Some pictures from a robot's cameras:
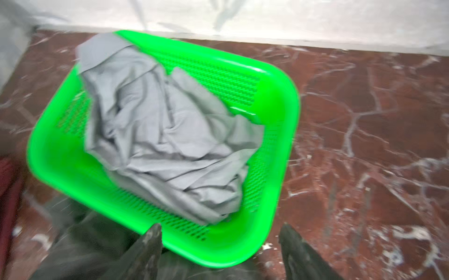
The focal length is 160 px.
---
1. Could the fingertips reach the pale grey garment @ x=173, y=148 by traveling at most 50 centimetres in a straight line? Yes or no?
Yes
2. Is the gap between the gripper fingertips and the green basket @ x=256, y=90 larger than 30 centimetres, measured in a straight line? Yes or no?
No
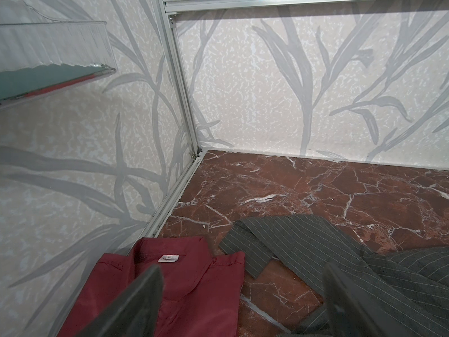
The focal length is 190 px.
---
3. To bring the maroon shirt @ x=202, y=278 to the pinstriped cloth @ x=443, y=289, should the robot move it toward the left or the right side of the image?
right
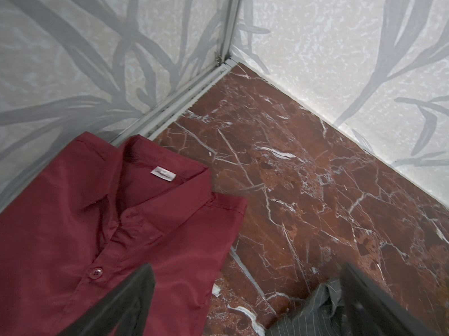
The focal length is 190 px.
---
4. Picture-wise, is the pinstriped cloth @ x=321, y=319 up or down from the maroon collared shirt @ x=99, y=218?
down
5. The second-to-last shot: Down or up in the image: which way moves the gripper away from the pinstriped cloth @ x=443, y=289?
up
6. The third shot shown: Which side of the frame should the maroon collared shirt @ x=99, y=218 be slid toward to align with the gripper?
right
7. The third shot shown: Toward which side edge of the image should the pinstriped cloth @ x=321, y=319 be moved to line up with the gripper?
left
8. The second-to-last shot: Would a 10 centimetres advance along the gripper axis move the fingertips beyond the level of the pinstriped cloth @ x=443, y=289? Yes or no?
No
